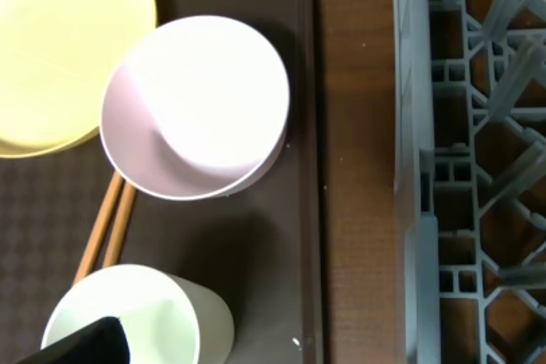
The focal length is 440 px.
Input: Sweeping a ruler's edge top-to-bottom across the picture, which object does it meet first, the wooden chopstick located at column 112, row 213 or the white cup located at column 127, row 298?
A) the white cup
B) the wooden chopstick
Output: B)
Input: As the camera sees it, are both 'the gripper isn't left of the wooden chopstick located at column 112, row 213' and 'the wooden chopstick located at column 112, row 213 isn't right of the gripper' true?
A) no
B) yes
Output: B)
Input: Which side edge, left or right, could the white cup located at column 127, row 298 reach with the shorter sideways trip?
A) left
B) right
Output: A)
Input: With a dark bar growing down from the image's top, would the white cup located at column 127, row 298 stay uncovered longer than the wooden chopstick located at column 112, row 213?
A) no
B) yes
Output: B)
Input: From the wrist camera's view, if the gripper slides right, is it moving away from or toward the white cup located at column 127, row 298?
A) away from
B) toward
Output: A)
